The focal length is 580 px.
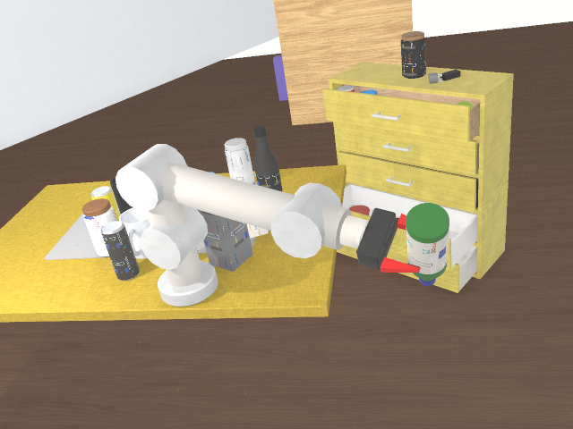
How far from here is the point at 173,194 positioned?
1083mm

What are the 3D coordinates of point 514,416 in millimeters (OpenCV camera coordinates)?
(669, 593, 1691)

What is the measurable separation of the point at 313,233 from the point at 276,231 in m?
0.072

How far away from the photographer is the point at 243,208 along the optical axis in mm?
1037

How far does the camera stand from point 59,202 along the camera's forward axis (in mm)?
1755

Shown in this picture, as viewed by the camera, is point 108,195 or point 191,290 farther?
point 108,195

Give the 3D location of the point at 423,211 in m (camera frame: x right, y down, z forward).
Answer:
(0.210, -0.005, 0.885)

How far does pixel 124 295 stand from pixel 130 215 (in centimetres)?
22.9

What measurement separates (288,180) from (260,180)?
8.79 inches

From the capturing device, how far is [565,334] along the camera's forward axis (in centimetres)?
193.9

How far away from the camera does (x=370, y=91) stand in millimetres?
2219

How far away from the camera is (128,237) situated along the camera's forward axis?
4.275 ft

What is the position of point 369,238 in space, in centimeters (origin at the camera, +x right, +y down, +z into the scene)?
(13.9, 4.0, 96.7)

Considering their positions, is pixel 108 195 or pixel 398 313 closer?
pixel 108 195

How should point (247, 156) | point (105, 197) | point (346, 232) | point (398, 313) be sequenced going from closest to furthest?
point (346, 232)
point (105, 197)
point (247, 156)
point (398, 313)

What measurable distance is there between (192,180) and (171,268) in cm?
20.8

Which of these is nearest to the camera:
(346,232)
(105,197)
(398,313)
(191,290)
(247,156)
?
(346,232)

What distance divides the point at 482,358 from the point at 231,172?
3.427 ft

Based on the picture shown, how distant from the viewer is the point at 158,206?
1.122m

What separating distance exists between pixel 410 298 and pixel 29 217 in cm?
137.8

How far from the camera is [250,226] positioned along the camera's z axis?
1392mm

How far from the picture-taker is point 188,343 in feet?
7.148
